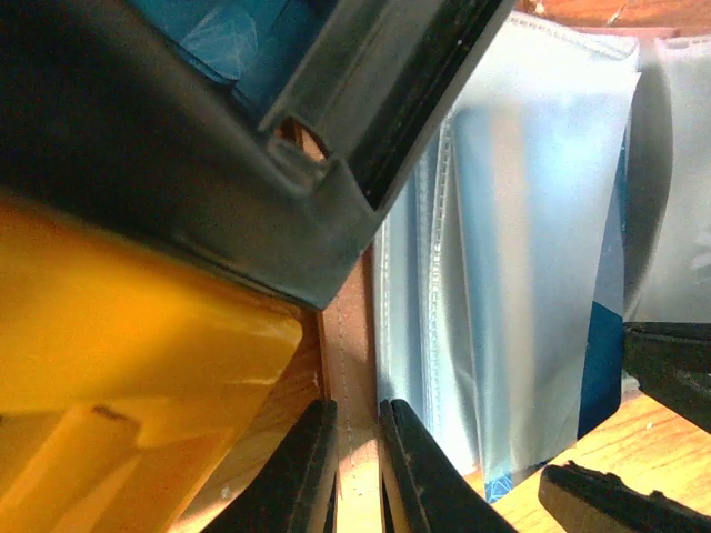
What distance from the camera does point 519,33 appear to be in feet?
0.28

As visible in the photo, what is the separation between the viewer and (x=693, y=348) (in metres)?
0.10

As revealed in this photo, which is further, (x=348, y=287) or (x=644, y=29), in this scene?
(x=644, y=29)

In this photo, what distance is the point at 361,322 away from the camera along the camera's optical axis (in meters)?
0.09

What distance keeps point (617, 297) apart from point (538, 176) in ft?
0.14

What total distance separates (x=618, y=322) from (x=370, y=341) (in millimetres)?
67

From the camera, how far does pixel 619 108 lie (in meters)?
0.10

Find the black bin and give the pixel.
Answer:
(167, 146)

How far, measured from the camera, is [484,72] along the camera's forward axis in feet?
0.27

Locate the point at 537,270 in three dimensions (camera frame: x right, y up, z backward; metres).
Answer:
(0.040, -0.001, -0.094)

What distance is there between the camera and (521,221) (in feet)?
0.30

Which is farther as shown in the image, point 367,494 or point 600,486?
point 367,494

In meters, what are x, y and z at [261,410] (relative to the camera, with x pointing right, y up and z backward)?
(-0.019, -0.030, -0.093)

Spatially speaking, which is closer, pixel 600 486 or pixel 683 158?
pixel 600 486

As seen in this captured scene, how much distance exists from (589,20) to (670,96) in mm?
27

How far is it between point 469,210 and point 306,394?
0.171 ft

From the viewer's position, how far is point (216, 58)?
0.227ft

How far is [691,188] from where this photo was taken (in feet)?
0.37
